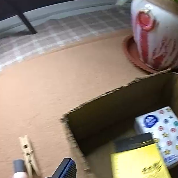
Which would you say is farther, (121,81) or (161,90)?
(121,81)

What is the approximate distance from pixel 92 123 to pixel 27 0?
46.5 centimetres

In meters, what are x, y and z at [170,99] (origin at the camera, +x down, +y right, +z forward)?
(0.014, 0.123, 0.247)

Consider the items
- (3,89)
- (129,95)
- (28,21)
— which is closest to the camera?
(129,95)

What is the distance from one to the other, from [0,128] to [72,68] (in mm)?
164

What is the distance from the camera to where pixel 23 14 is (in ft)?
1.315

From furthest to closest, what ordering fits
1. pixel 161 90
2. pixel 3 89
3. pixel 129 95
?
pixel 3 89, pixel 161 90, pixel 129 95

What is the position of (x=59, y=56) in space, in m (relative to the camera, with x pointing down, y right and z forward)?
(-0.066, -0.062, 0.351)

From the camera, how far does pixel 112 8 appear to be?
0.541 metres

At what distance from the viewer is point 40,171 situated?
7.96 inches

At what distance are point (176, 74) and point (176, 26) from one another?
0.237ft

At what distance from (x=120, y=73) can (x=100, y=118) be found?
0.417ft

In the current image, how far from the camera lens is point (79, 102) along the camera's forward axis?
274mm

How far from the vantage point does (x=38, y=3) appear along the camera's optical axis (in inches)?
19.83

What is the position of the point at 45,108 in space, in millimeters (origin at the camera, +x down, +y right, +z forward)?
(28, -68, 266)

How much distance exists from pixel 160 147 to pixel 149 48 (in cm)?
17.5

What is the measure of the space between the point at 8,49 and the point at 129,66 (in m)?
0.276

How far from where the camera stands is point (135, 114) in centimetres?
25.3

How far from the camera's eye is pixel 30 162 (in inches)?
8.22

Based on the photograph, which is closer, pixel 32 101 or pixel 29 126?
pixel 29 126

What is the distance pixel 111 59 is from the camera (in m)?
0.348

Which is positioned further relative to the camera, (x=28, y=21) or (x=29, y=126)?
(x=28, y=21)

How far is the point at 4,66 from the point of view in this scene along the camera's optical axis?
33.5 cm
